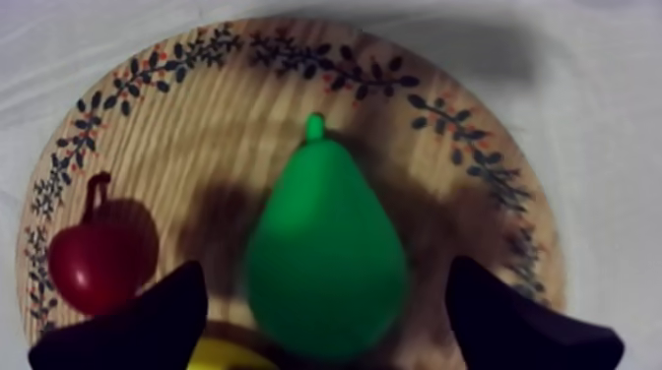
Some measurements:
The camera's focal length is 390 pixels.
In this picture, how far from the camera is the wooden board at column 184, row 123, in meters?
roughly 0.164 meters
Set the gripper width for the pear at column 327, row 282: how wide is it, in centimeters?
roughly 5.8 centimeters
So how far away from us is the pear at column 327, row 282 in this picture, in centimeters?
roughly 12.5 centimeters
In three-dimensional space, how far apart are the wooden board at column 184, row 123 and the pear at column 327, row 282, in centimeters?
roughly 9.9 centimeters
